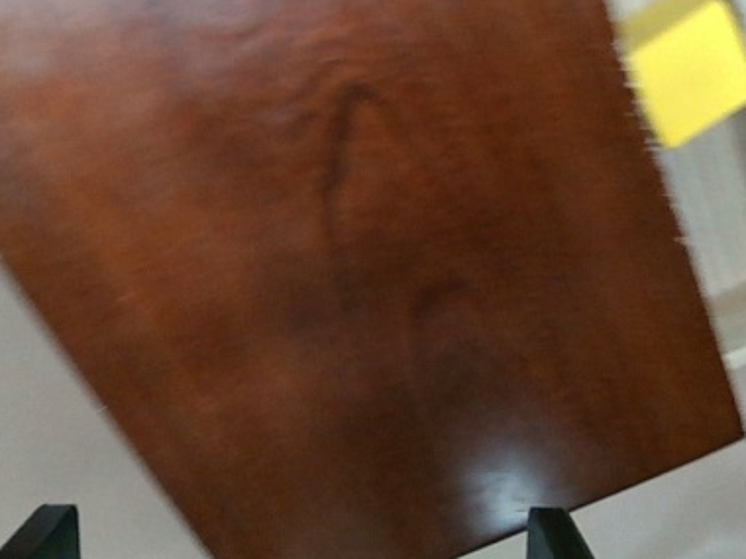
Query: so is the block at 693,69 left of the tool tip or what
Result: no
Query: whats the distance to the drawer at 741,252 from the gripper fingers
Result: ~33.7 cm
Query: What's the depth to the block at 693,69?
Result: ~34.3 cm
